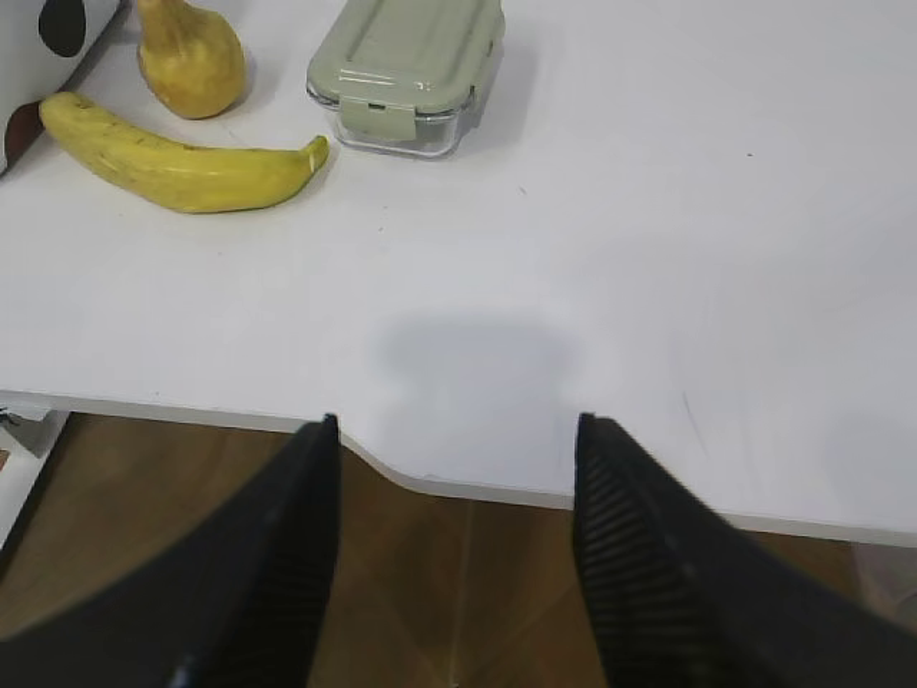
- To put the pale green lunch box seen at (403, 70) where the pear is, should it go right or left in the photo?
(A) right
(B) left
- B
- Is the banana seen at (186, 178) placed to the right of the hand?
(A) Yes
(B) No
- B
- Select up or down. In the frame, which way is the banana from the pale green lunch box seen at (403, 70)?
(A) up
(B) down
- B
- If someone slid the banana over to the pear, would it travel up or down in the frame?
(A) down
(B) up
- B
